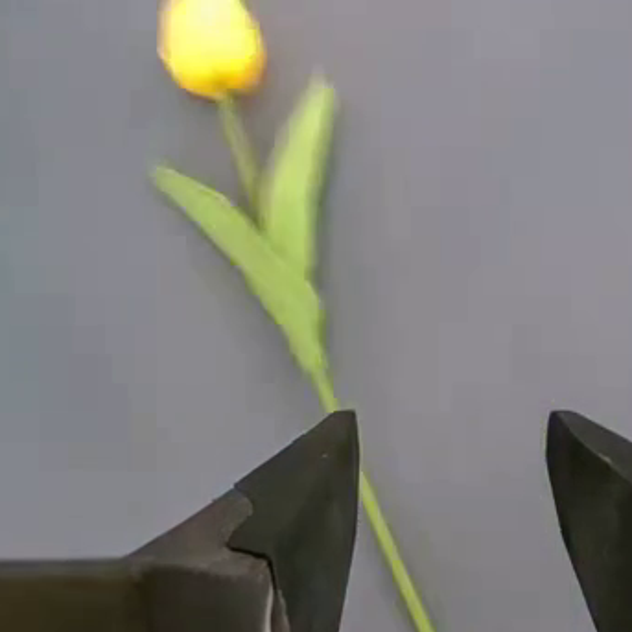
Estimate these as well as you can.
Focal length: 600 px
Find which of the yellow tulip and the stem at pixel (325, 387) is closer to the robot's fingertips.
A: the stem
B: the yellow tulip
A
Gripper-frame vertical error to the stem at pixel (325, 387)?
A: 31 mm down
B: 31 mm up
A
